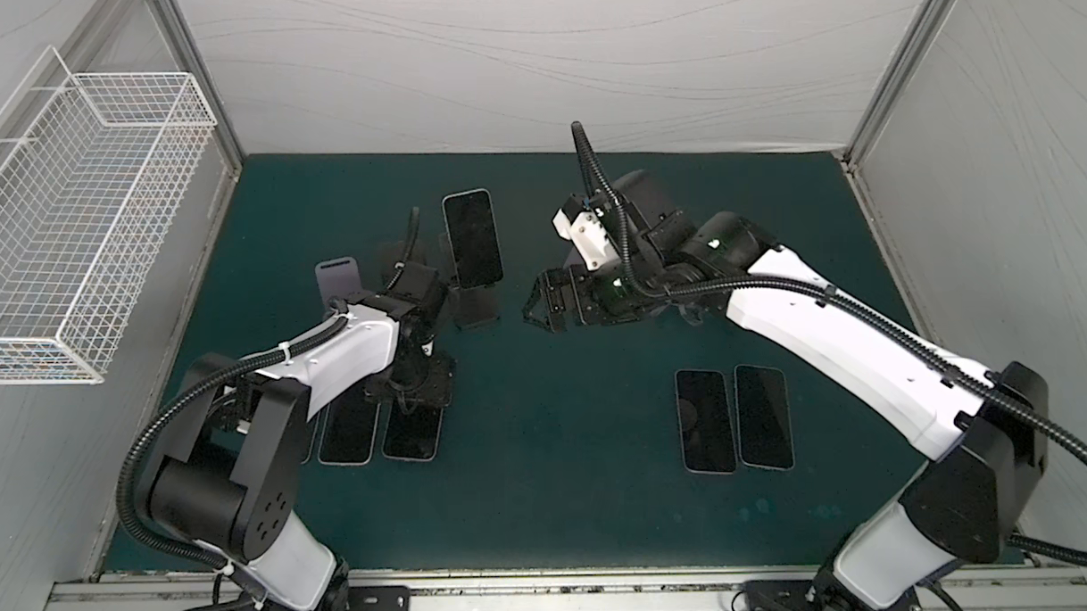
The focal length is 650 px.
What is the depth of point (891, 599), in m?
0.620
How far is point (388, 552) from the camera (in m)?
0.826
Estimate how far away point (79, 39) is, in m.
0.817
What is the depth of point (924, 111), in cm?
111.0
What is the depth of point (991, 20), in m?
0.934
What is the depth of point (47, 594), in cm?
76.9
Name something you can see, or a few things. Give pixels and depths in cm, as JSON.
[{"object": "black back-left phone", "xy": [471, 220], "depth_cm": 95.0}, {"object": "purple round stand", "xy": [337, 278], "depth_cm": 94.7}, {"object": "purple front-right phone", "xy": [703, 398], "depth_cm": 92.2}, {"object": "black folding phone stand", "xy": [400, 255], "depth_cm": 95.7}, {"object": "black back-left stand", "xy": [471, 307], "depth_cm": 102.2}, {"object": "white wire basket", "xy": [38, 253], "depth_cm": 70.1}]
